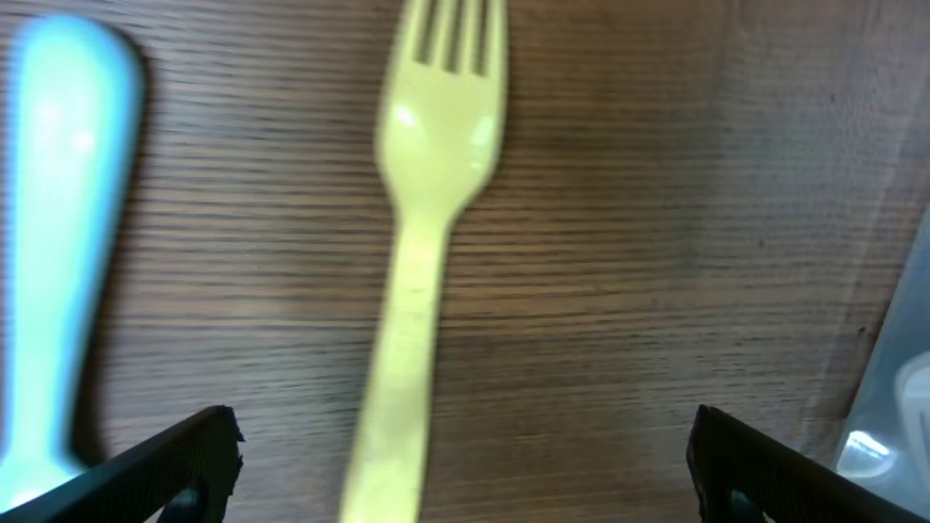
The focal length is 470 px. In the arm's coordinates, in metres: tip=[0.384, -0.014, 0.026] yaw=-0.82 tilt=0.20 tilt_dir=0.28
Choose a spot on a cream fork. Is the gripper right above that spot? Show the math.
Cream fork: at (441, 122)
Spot straight below the gripper: (448, 345)
Gap right in the image ≈ -0.002 m
Gap up in the image ≈ 0.059 m
Image right, in the arm's axes = (cos(yaw), sin(yaw)) = (cos(-0.82), sin(-0.82)) = (0.682, -0.731)
Image up, in the arm's axes = (-sin(yaw), cos(yaw)) = (0.731, 0.682)
Move = gap right × image right + gap up × image up = -0.002 × (0.682, -0.731) + 0.059 × (0.731, 0.682) = (0.042, 0.042) m
Target = tip + move = (0.384, -0.014) + (0.042, 0.042) = (0.426, 0.028) m
Distance to move = √(0.042² + 0.042²) = 0.059 m
Lined up (within 0.02 m)? 0.059 ≥ 0.02, so no
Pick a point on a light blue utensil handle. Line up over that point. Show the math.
Light blue utensil handle: at (76, 103)
Spot straight below the gripper: (448, 345)
Gap right in the image ≈ -0.082 m
Gap up in the image ≈ 0.063 m
Image right, in the arm's axes = (cos(yaw), sin(yaw)) = (cos(-0.82), sin(-0.82)) = (0.682, -0.731)
Image up, in the arm's axes = (-sin(yaw), cos(yaw)) = (0.731, 0.682)
Move = gap right × image right + gap up × image up = -0.082 × (0.682, -0.731) + 0.063 × (0.731, 0.682) = (-0.010, 0.103) m
Target = tip + move = (0.384, -0.014) + (-0.010, 0.103) = (0.374, 0.089) m
Distance to move = √((-0.010)² + 0.103²) = 0.103 m
Lined up to begin with (within 0.02 m)? 0.103 ≥ 0.02, so no
